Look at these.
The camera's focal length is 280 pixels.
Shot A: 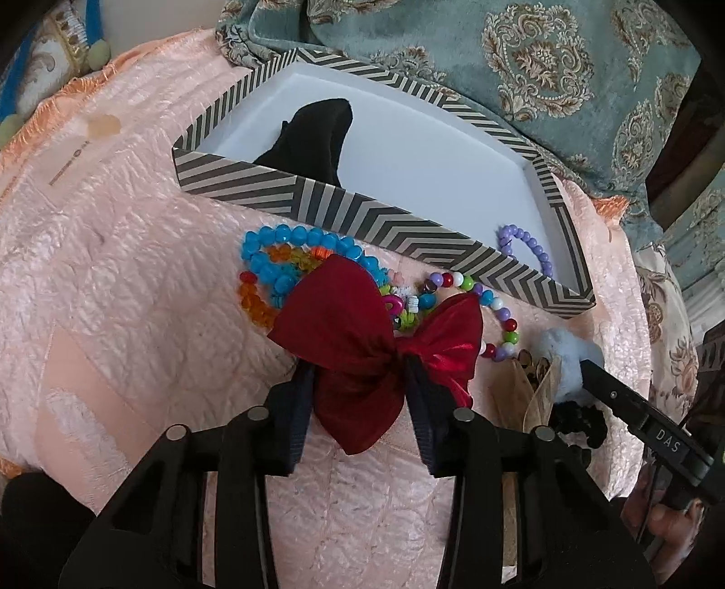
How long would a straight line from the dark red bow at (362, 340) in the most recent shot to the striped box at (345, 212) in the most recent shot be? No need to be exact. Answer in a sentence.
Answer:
Measured in 3D, the distance from the dark red bow at (362, 340) in the most recent shot to the striped box at (345, 212) in the most recent shot is 7 cm.
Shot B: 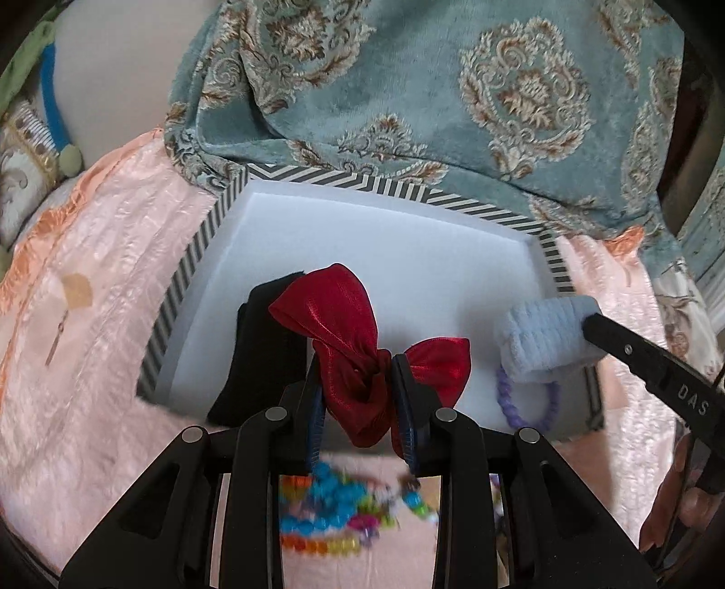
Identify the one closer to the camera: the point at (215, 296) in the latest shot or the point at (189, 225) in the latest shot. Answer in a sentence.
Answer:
Weighing the point at (215, 296) in the latest shot against the point at (189, 225) in the latest shot for camera distance, the nearer is the point at (215, 296) in the latest shot.
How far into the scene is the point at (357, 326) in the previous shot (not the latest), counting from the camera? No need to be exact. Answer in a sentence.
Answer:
The range from the camera to the point at (357, 326) in the previous shot (not the latest) is 11 cm.
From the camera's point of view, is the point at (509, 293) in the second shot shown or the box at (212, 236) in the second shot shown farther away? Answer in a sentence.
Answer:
Checking the box at (212, 236) in the second shot shown against the point at (509, 293) in the second shot shown, the farther from the camera turns out to be the point at (509, 293) in the second shot shown.
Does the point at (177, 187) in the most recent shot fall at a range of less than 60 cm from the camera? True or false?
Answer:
True.
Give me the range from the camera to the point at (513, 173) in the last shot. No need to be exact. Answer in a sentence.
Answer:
Relative to the camera, the point at (513, 173) in the last shot sits at a depth of 31 cm.
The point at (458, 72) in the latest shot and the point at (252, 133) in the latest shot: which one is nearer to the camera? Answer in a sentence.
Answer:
Of the point at (458, 72) in the latest shot and the point at (252, 133) in the latest shot, nearest the camera position is the point at (458, 72) in the latest shot.
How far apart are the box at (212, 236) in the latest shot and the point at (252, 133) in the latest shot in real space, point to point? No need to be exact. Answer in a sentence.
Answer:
The 3D distance between the box at (212, 236) in the latest shot and the point at (252, 133) in the latest shot comes to 18 cm.
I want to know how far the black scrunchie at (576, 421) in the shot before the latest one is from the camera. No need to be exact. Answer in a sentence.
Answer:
The photo places the black scrunchie at (576, 421) in the shot before the latest one at a depth of 13 cm.
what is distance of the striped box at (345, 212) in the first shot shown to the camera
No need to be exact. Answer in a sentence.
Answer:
The striped box at (345, 212) in the first shot shown appears at a camera distance of 14 cm.
